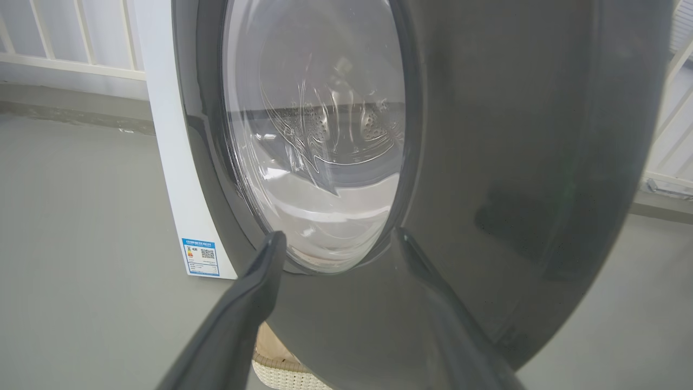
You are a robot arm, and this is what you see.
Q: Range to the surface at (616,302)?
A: 77.2 centimetres or so.
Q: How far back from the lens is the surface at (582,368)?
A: Around 58.0 centimetres.
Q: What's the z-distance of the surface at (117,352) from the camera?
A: The camera is 46.0 centimetres from the surface at (117,352).
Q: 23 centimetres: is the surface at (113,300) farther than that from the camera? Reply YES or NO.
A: YES
